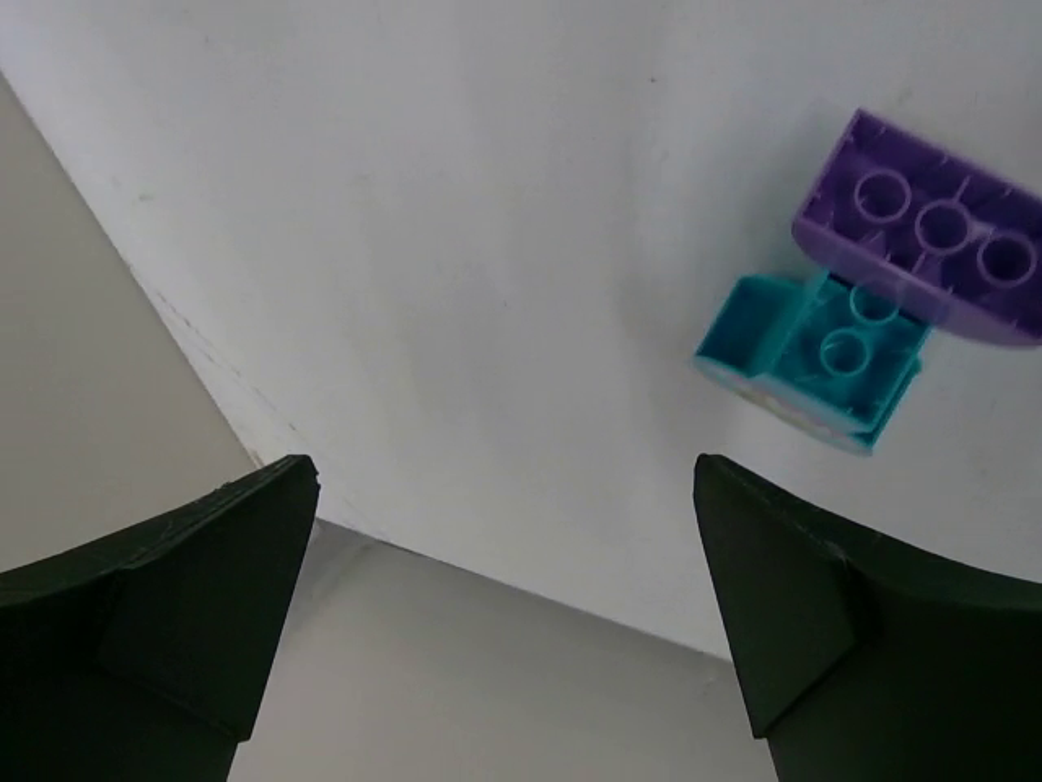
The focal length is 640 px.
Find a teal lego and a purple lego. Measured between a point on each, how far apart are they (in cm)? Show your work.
Teal lego: pixel (819, 351), depth ≈ 17.0 cm
Purple lego: pixel (902, 219), depth ≈ 15.2 cm
Difference in the image plane ≈ 3.3 cm
Depth difference = 17.0 - 15.2 = 1.8 cm
Straight-line distance = √(difference in the image plane² + depth difference²) = √(3.3² + 1.8²) = 3.8 cm
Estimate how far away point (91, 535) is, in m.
0.438
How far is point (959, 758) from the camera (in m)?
0.064
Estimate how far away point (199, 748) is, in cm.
9.9
